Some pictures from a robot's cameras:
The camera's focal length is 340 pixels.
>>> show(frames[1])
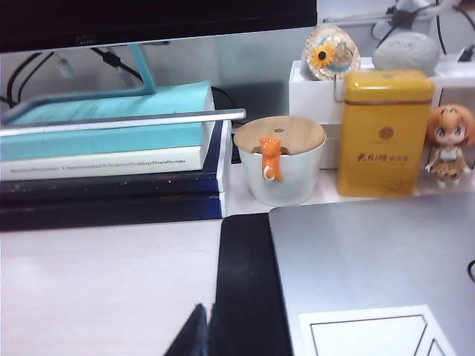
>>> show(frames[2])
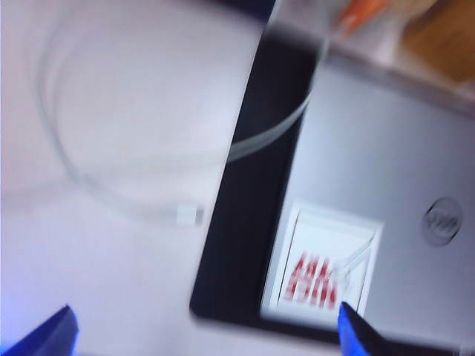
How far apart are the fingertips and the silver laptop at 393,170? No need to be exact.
The silver laptop at 393,170 is 28cm away.

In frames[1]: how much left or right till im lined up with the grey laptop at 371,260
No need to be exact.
Probably 11cm to the right.

